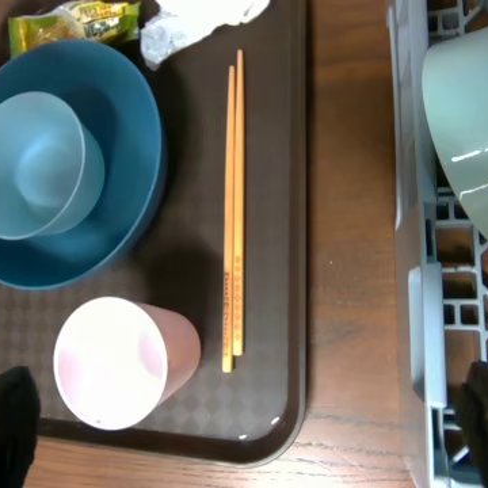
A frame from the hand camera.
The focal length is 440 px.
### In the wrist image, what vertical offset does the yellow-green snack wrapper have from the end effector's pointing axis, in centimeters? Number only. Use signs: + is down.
-8.5

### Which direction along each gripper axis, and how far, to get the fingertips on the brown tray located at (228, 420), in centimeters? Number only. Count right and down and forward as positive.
-1.0, 18.1, 16.6

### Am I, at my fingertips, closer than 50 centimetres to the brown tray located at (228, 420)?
yes

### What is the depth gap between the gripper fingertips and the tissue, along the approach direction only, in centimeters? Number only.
32.5

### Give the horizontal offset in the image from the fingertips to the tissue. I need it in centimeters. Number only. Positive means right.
-4.7

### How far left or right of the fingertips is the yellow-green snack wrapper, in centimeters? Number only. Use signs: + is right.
-15.8

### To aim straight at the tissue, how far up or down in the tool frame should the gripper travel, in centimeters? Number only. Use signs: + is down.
-8.7

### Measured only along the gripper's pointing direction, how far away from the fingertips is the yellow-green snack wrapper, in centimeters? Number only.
36.8

